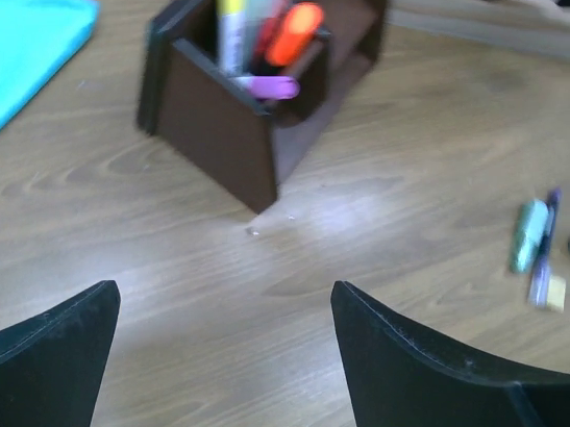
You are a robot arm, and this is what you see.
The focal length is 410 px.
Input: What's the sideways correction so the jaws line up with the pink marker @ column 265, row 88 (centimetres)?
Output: Approximately 2.0 cm to the right.
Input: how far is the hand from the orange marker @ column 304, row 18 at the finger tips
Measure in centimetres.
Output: About 18.3 cm.
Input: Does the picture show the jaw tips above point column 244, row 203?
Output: No.
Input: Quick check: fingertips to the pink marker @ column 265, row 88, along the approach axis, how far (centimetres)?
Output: Still 13.9 cm.
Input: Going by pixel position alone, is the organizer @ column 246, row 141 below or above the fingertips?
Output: In the photo, the organizer @ column 246, row 141 is above the fingertips.
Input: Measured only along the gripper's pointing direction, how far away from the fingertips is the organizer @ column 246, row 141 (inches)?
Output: 5.9 in ahead.
